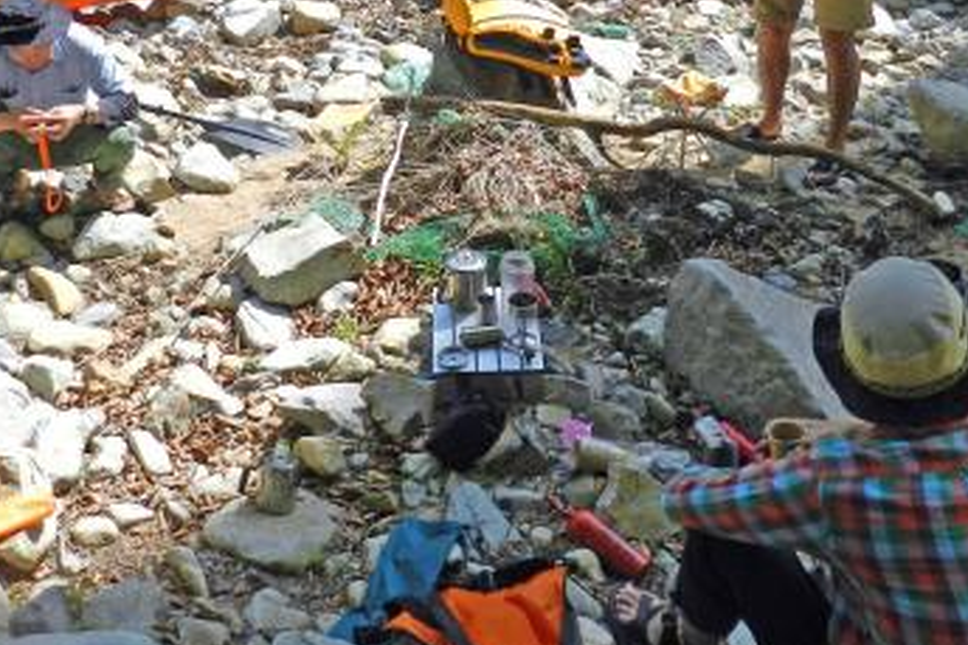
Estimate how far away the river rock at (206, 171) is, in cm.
535.5
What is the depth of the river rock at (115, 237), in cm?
489.1
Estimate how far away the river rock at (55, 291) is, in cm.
461.3
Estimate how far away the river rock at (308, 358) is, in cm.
405.5
